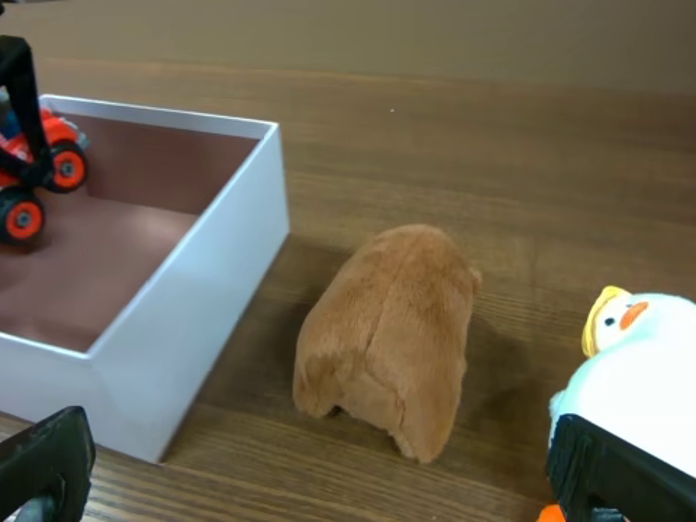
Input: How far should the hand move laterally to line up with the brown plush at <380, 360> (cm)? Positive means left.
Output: -2.1
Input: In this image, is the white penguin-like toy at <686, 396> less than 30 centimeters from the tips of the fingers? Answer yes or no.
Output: yes
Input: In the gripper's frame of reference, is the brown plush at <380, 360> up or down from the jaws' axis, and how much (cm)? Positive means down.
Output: 4.8
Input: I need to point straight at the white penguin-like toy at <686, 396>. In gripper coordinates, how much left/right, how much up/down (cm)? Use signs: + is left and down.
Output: (-13.0, 4.5)
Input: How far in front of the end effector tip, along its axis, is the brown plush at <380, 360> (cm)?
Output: 8.9
